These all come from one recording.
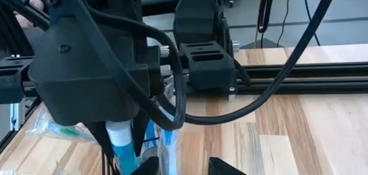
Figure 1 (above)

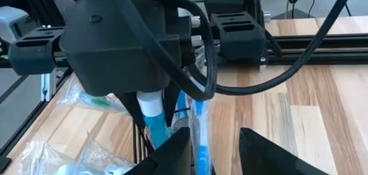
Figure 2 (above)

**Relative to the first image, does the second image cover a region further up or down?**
Down

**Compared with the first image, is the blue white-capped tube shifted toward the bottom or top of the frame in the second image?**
Top

